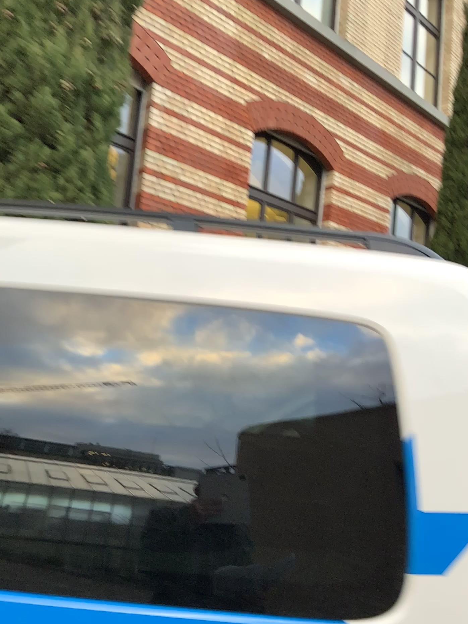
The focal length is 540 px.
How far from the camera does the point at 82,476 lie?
92 cm

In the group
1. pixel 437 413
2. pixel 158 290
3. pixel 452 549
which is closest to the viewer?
pixel 452 549

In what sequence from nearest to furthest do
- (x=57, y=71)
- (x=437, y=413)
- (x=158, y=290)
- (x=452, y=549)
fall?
(x=452, y=549) < (x=437, y=413) < (x=158, y=290) < (x=57, y=71)

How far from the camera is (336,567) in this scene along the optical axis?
916 millimetres

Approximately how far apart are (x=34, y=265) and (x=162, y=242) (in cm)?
26

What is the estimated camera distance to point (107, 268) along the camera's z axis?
1094 millimetres

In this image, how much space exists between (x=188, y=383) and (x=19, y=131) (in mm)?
3068

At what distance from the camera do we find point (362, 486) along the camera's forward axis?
3.10ft

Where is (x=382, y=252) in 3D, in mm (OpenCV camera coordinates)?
(311, -125, 1124)

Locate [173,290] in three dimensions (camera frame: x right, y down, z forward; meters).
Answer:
(-0.12, -0.04, 1.06)

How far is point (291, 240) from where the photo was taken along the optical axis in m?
1.19

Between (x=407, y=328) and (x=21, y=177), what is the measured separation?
3.08 meters

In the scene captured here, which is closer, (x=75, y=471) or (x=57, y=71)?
(x=75, y=471)

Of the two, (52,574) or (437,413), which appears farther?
(437,413)

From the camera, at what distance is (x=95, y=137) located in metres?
3.62

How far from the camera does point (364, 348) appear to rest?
40.8 inches

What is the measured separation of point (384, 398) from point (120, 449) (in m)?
0.48

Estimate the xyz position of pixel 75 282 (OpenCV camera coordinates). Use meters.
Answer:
(-0.32, -0.06, 1.07)

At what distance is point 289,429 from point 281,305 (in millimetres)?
241

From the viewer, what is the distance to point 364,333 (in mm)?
1058

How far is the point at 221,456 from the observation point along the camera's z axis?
962 millimetres

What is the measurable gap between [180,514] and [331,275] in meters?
0.53

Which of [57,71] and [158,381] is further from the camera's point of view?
[57,71]
